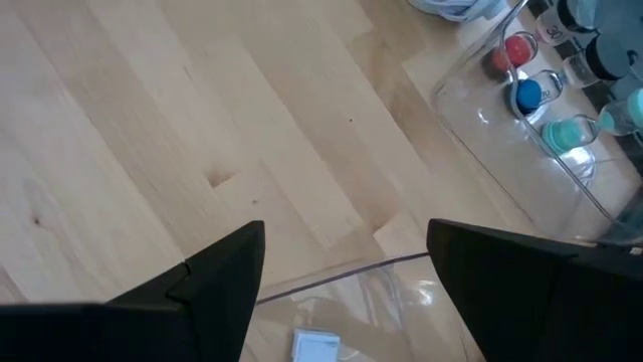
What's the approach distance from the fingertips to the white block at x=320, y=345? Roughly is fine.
around 0.10 meters
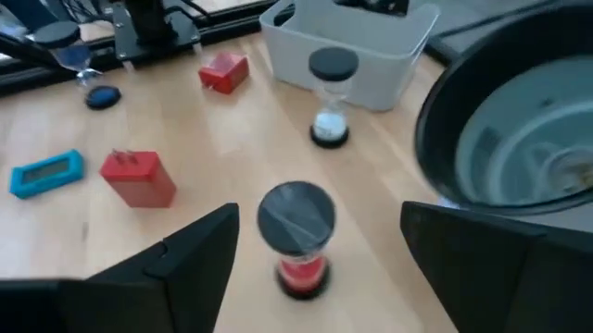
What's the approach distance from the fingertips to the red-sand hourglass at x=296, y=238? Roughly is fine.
around 0.05 meters
